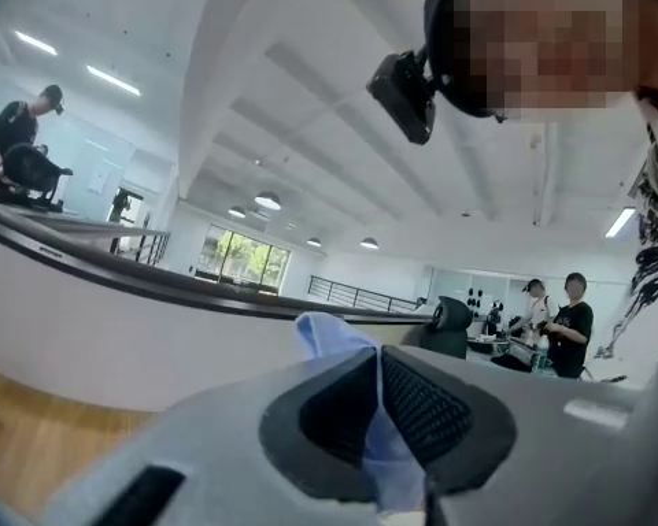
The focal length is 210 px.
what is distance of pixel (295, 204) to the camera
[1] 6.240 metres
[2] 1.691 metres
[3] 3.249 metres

1

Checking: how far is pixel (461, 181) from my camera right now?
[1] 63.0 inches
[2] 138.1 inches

2

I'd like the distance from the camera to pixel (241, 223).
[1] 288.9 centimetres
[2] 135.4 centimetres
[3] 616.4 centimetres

3

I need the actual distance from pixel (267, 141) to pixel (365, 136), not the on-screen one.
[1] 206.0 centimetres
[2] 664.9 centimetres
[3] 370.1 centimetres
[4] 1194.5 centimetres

1

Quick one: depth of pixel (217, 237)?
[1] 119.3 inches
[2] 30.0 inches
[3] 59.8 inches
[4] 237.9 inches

4

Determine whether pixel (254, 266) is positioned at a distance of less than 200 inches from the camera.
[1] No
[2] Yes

1

